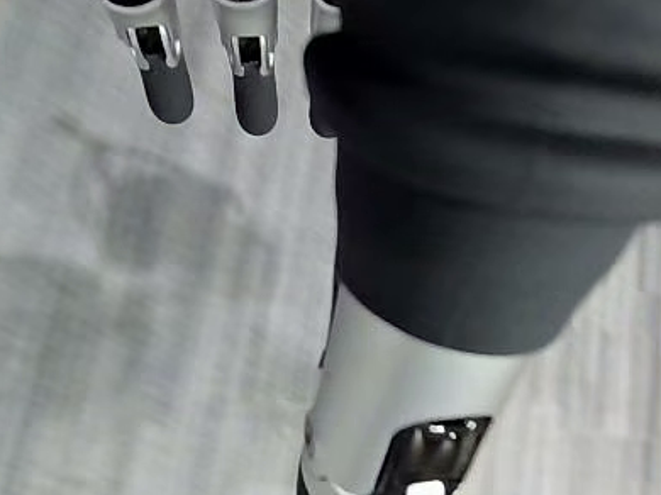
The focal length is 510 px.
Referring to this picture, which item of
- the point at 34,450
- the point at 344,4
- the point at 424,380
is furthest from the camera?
the point at 34,450

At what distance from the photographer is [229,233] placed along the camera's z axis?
2.089ft

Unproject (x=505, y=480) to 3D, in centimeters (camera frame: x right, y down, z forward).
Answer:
(29.4, 39.1, 86.7)

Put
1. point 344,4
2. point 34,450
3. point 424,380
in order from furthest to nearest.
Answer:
point 34,450
point 424,380
point 344,4

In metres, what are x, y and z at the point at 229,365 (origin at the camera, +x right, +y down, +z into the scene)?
(-0.125, 0.145, 0.626)

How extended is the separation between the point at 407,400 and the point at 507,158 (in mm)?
48

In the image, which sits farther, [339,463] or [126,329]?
[126,329]

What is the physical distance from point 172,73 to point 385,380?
11.7cm

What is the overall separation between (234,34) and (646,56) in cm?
10.8

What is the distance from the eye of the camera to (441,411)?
0.297 ft

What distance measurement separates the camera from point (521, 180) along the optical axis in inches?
2.41

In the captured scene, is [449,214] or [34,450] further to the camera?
[34,450]

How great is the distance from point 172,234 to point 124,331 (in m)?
0.12

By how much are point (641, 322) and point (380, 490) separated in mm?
1256

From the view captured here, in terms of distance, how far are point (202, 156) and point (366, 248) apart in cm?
58.4

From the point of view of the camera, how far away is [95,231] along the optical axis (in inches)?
22.86

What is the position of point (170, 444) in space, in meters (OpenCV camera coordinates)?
(-0.187, 0.229, 0.590)

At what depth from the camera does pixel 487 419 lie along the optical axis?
0.324ft

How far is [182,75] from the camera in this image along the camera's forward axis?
0.16m

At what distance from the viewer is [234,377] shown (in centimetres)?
62.9

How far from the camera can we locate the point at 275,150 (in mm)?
677

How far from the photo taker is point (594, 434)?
1.02 m
